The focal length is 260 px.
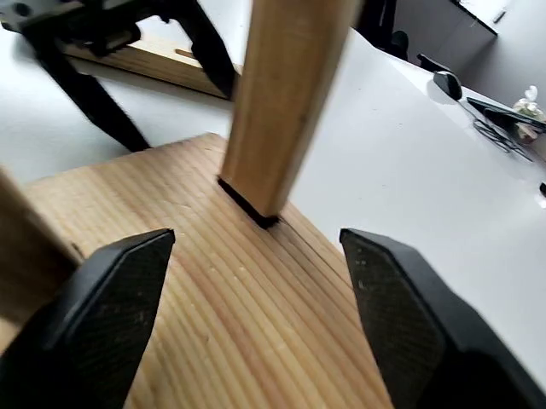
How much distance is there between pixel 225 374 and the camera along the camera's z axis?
0.313 ft

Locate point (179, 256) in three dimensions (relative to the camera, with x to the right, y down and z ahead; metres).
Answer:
(-0.039, 0.017, 0.116)

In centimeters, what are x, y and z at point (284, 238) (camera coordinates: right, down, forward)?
(1.0, 1.0, 14.0)

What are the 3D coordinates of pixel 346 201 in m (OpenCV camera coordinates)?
(0.064, -0.015, 0.206)

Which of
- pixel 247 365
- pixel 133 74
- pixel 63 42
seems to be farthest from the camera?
pixel 133 74

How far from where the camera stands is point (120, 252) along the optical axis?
0.220ft

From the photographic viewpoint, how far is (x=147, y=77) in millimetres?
210

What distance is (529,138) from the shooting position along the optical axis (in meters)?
0.612

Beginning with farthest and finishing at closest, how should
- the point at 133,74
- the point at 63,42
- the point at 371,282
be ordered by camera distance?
the point at 133,74 > the point at 63,42 > the point at 371,282

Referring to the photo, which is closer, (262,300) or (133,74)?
(262,300)

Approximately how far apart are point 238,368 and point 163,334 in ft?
0.102

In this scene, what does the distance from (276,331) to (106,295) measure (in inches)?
2.80

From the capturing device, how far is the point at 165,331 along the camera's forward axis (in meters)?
0.098

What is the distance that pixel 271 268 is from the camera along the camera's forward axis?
12.6 cm

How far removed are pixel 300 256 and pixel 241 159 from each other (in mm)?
61

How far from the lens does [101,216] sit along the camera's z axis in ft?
0.379

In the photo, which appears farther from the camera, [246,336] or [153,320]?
[246,336]

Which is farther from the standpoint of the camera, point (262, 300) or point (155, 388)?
point (262, 300)

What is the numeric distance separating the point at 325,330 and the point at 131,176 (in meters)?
0.120

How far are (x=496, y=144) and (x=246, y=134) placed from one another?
555mm

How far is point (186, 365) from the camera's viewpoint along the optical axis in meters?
0.094

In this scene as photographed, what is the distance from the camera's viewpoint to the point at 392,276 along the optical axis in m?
0.064

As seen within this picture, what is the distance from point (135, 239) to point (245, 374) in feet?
0.209
